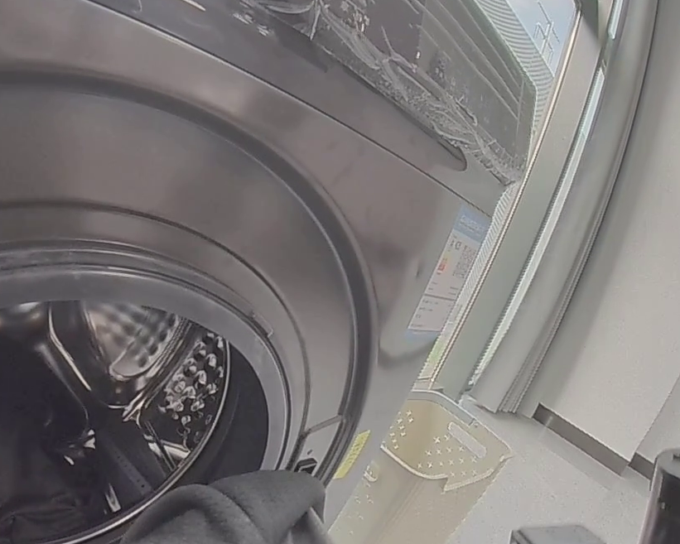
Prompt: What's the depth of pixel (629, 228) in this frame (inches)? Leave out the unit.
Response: 78.5

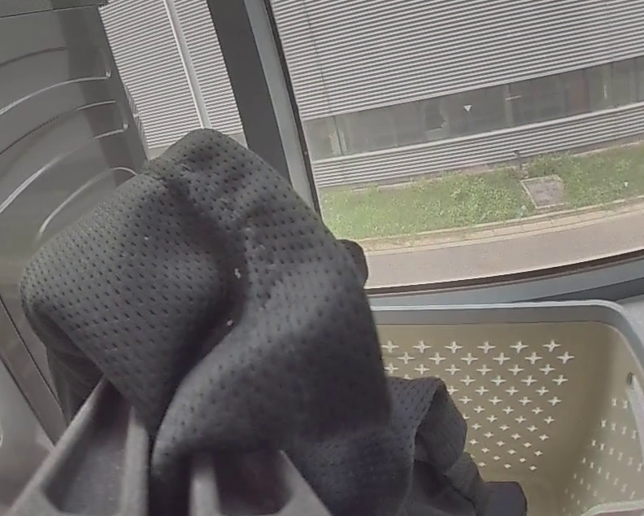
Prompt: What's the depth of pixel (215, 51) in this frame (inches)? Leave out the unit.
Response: 28.5

